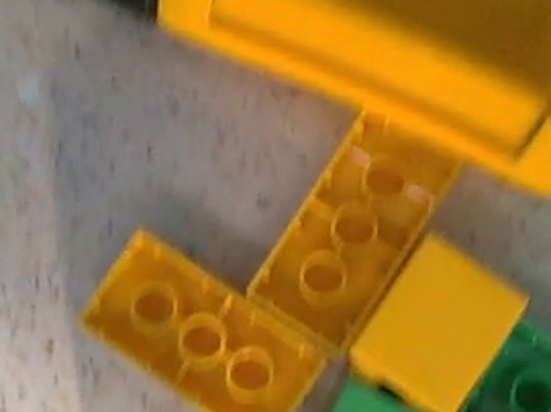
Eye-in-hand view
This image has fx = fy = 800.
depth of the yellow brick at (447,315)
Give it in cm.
20.9 cm
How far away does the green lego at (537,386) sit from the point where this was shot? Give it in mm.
219 mm
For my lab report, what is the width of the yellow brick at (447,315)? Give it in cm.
3.1 cm
